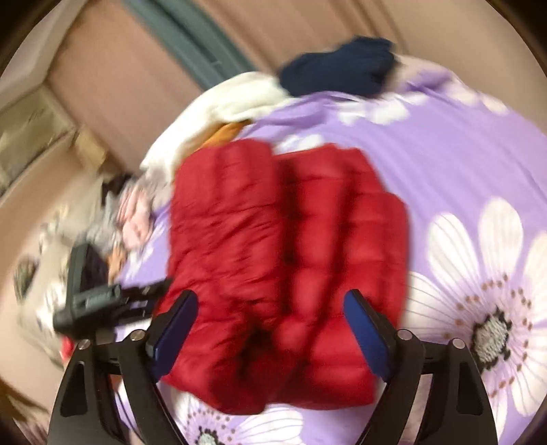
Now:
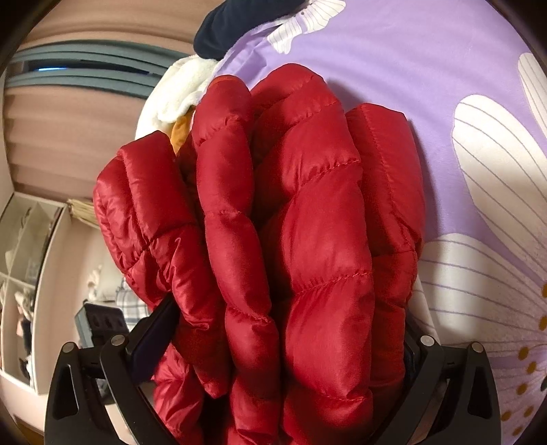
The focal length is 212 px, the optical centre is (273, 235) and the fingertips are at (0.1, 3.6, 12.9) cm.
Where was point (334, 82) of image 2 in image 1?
[378, 173]
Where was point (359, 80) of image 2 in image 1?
[392, 179]
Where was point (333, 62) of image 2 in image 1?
[382, 158]
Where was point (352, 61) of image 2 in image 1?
[394, 164]
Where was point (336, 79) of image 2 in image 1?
[379, 171]
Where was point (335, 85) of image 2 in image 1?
[378, 174]
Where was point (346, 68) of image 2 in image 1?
[388, 167]
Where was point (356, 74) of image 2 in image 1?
[393, 174]
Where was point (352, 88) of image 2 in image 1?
[387, 182]
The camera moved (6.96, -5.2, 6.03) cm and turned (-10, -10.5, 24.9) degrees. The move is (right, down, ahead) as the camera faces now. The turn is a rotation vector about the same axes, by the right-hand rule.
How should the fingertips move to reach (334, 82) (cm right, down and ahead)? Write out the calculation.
Match in image 1: (378, 173)
Lens distortion: noticeable, but triangulation still works here
Without the rotation = (378, 173) rotated by (10, 10.5, -24.9) degrees = (389, 64)
Shift in x = 389 − 334 = 55 px
Pixels from centre = 389 − 273 = 116 px
Depth = (focal length × move right − pixels from centre × move ahead) / shift = (212 × 6.96 − 116 × 6.03) / 55 = (1475.52 − 699.48) / 55 = 776.04 / 55 = 14.1 cm
Right of the camera ≈ 5.3 cm
Down from the camera ≈ -13.2 cm
Offset = (right, down, depth) − fingertips = (5.3, -13.2, 14.1) − (0.1, 3.6, 12.9) = (5.2, -16.8, 1.2) cm
Between the fingers? no
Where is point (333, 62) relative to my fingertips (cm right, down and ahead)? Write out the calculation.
Match in image 1: (382, 158)
Lens distortion: noticeable, but triangulation still works here
Without the rotation = (382, 158) rotated by (10, 10.5, -24.9) degrees = (388, 43)
Shift in x = 388 − 333 = 55 px
Pixels from centre = 388 − 273 = 115 px
Depth = (focal length × move right − pixels from centre × move ahead) / shift = (212 × 6.96 − 115 × 6.03) / 55 = (1475.52 − 693.45) / 55 = 782.07 / 55 = 14.2 cm
Right of the camera ≈ 5.7 cm
Down from the camera ≈ -16.2 cm
Offset = (right, down, depth) − fingertips = (5.7, -16.2, 14.2) − (0.1, 3.6, 12.9) = (5.6, -19.8, 1.3) cm
Between the fingers? no
